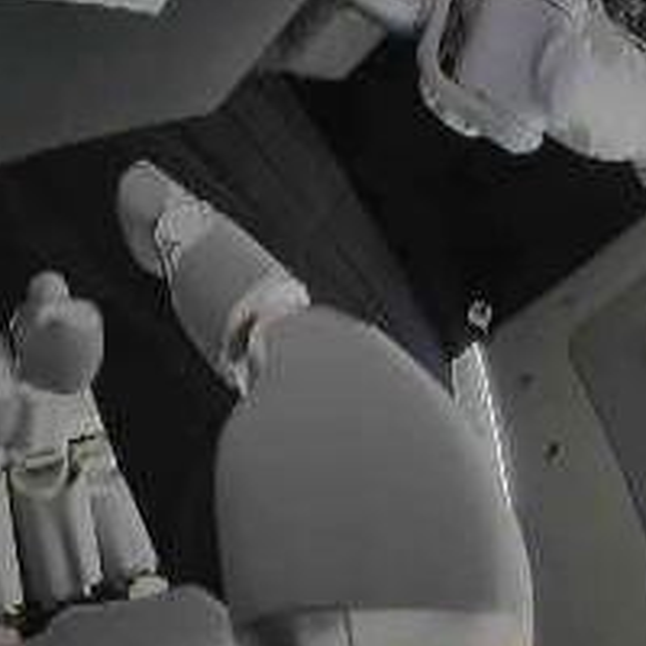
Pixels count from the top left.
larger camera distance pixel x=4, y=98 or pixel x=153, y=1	pixel x=153, y=1
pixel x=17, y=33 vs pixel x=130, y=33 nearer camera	pixel x=17, y=33
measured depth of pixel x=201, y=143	180 cm
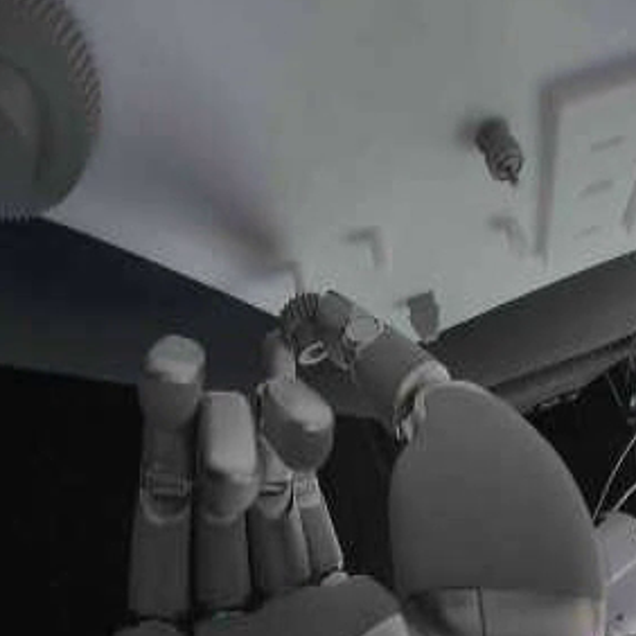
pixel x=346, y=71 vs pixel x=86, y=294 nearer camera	pixel x=346, y=71
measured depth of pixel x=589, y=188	11 cm
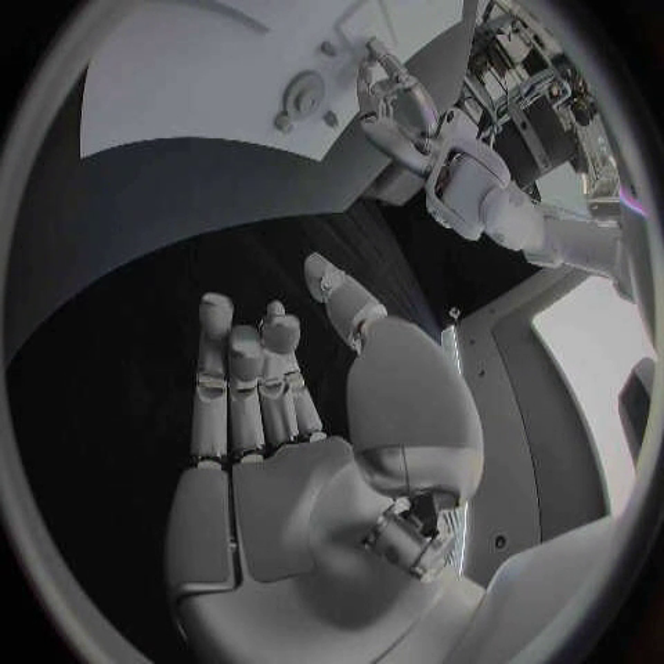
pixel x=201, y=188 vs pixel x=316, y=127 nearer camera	pixel x=201, y=188
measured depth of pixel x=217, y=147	16 cm
